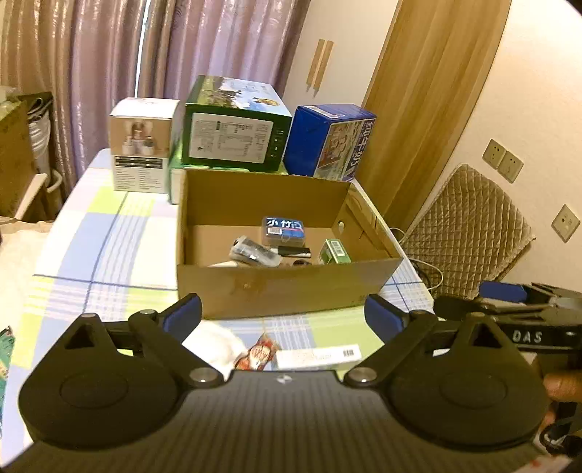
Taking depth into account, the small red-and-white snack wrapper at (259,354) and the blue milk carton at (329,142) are 0.448 meters apart.
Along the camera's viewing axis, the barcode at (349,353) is 0.357 meters out.
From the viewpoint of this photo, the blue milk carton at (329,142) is 0.570 meters away.
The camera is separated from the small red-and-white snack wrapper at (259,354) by 0.348 meters.
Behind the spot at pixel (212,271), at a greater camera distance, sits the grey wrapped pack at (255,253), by 0.172 meters.
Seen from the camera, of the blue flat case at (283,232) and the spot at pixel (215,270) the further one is the blue flat case at (283,232).
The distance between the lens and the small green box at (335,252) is 0.485 meters.
